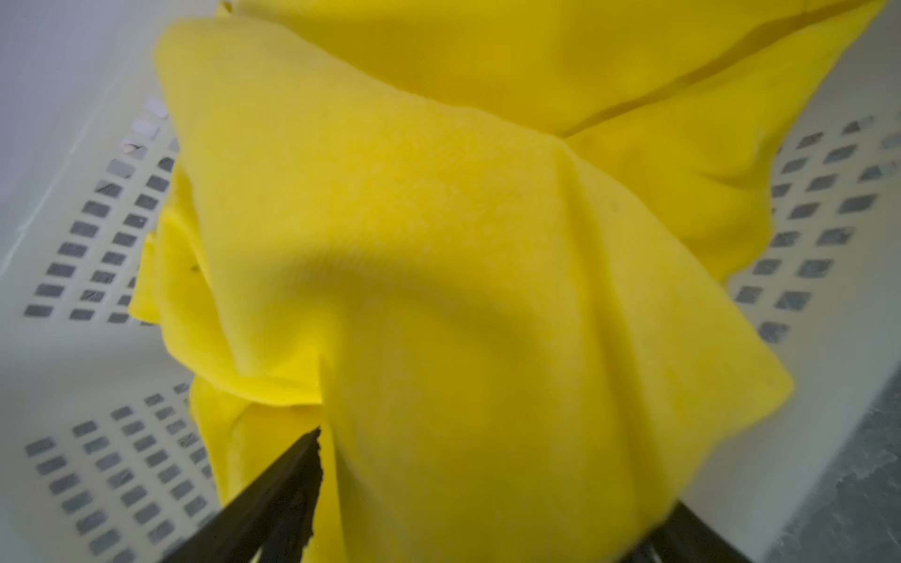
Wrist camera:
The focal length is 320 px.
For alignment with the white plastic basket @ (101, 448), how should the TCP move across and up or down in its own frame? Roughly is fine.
You'd move 17 centimeters left and 5 centimeters down.

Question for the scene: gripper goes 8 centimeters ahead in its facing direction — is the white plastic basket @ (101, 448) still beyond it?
no

